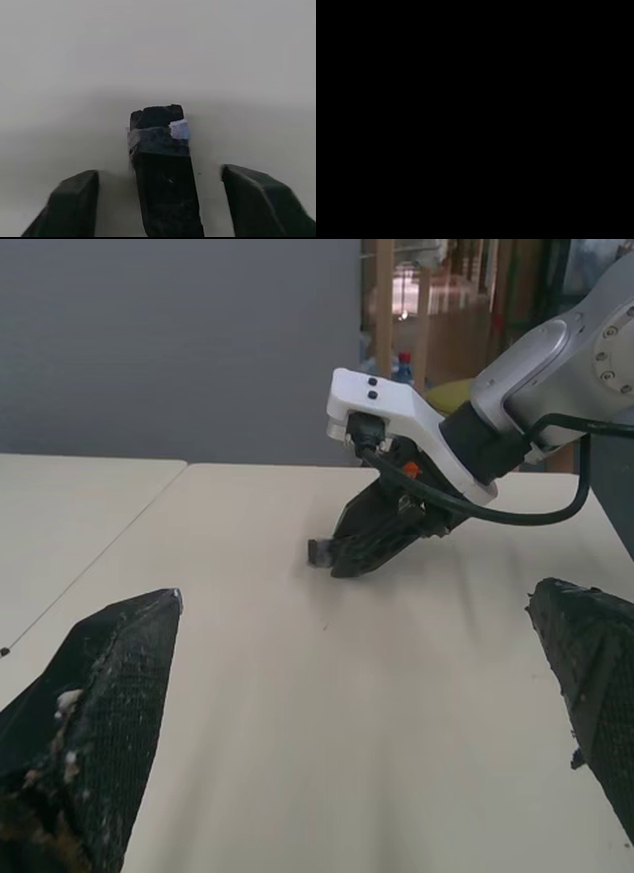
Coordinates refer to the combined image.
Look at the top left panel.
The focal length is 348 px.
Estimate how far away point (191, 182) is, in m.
0.095
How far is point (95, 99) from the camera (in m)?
0.113
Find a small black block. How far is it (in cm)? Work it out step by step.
Location: (164, 185)
Edges: (136, 181), (192, 172)
Span in pixels = √((192 - 136)² + (181 - 172)²) = 57 px
True span ≈ 1.5 cm
Depth = focal length × true span / span in pixels = 348 × 1.5 / 57 = 9.2 cm
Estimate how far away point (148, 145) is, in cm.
9.6
